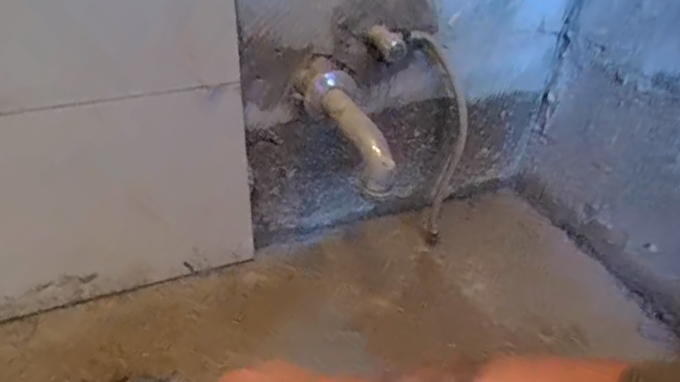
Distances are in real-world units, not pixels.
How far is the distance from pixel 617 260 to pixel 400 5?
518mm

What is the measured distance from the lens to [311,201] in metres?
0.801

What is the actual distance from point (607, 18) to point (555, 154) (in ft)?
0.775

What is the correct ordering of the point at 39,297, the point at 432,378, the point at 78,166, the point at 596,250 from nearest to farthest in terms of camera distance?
the point at 432,378 → the point at 78,166 → the point at 39,297 → the point at 596,250

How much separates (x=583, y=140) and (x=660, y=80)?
14.9 centimetres

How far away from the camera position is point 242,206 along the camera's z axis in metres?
0.729

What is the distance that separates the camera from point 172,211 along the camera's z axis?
2.283 feet

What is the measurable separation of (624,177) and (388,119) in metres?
0.363

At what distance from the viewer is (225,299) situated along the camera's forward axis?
75.1 cm

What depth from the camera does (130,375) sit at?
0.656m

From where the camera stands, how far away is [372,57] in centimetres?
66.6

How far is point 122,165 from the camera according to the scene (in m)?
0.634

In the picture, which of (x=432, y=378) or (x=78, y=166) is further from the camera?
(x=78, y=166)

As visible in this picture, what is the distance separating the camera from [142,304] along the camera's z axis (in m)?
0.734

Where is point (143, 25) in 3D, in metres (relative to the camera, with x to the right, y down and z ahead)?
(-0.208, -0.176, 0.539)

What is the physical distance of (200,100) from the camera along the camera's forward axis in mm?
593

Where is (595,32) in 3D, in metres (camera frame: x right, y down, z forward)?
(0.364, -0.226, 0.724)

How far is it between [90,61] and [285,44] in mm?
217

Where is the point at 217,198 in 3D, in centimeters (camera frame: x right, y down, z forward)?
(-16.9, 1.0, 70.5)

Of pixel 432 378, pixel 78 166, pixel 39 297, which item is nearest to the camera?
pixel 432 378

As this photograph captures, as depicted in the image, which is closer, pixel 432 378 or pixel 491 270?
pixel 432 378

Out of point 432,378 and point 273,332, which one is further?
point 273,332

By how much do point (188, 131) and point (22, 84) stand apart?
18.2cm
